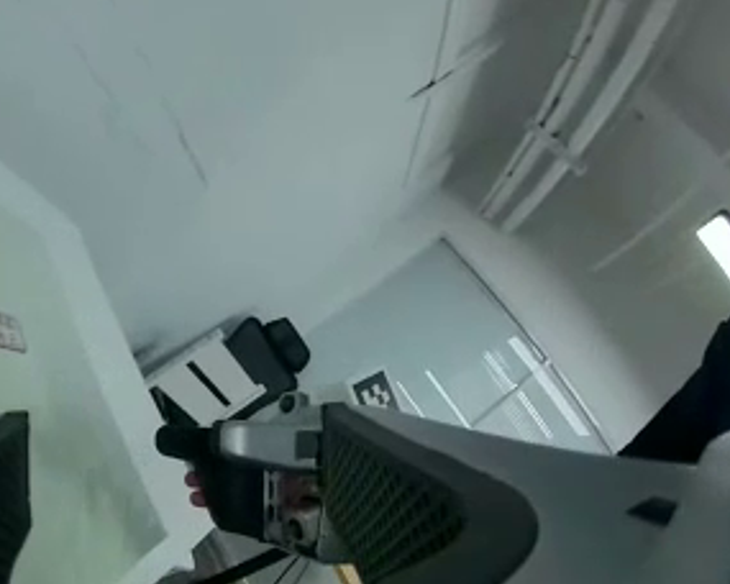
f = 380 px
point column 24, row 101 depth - 46.9 centimeters
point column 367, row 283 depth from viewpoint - 267.9 centimeters
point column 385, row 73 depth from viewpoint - 130.5 centimeters
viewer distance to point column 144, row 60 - 61.2 centimeters
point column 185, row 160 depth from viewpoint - 94.4 centimeters
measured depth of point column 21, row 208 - 39.1 centimeters
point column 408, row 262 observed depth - 273.1 centimeters
